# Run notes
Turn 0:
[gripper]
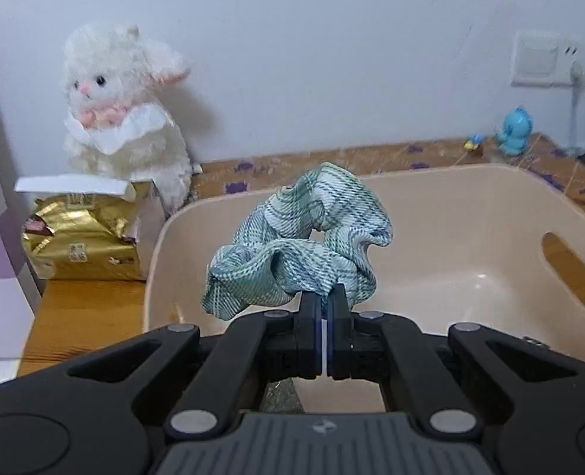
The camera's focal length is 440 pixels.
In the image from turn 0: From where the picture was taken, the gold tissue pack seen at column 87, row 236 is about 399 mm away.
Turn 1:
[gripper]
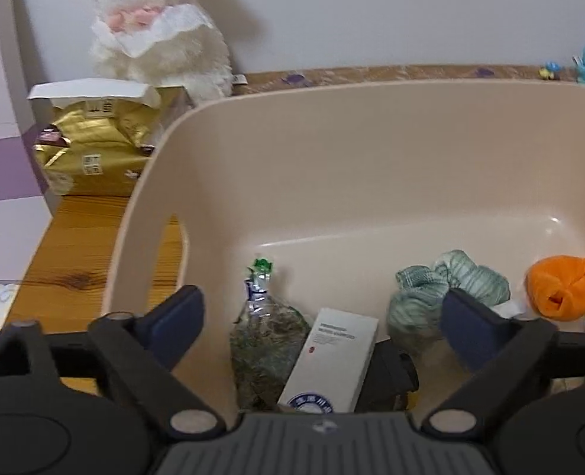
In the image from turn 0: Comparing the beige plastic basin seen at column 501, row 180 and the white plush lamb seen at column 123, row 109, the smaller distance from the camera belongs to the beige plastic basin.
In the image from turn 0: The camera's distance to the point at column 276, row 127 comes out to 598 mm.
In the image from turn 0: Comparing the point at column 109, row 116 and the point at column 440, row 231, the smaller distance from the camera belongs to the point at column 440, row 231.
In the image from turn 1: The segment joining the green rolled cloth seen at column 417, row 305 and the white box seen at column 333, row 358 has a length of 63 mm.
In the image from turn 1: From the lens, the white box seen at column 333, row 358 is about 199 mm away.
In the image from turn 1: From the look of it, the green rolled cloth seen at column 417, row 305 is 234 mm from the camera.
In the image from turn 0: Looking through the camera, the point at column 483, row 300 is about 365 mm away.
